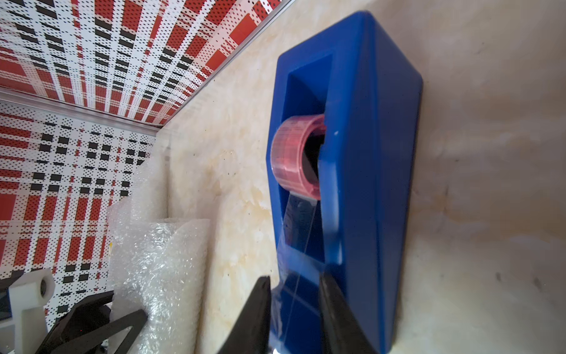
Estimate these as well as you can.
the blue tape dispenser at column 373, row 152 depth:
9.0 centimeters
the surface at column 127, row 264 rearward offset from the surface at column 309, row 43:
18.1 centimeters
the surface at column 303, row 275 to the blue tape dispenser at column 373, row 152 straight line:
6.6 centimeters
